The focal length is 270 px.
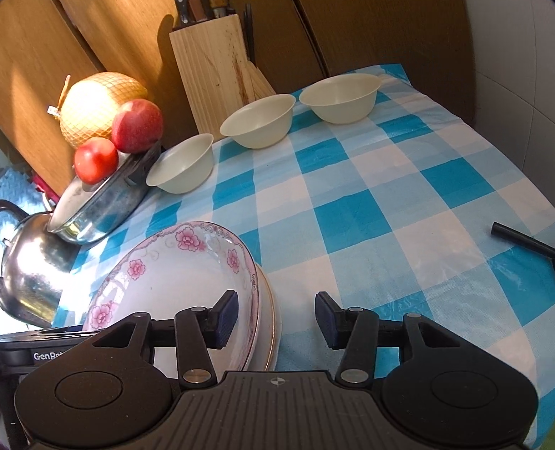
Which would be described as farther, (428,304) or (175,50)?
(175,50)

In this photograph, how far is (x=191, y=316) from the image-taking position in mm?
89

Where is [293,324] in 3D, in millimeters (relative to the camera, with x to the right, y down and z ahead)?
(11, 71, 180)

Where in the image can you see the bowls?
(258, 119)

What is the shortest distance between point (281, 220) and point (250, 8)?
0.340 m

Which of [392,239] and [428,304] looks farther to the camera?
[392,239]

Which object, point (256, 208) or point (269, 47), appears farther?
point (269, 47)

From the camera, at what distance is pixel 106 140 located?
1.026ft

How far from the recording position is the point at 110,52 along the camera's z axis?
35.6cm

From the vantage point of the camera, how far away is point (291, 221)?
24.9cm

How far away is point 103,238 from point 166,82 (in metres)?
0.316

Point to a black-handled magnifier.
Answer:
(520,239)

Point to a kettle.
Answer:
(28, 273)

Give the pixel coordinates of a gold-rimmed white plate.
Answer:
[273,315]

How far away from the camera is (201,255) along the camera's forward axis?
205 millimetres

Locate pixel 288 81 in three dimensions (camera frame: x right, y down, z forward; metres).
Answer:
(0.022, -0.282, 0.466)

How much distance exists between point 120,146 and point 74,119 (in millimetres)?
108

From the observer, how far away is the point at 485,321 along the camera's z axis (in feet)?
0.402

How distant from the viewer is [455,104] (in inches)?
19.60

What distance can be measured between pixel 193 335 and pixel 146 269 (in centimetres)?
16.0

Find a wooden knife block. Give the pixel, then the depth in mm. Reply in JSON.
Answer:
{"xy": [214, 69], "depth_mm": 366}

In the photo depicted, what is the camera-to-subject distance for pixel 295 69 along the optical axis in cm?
45.0
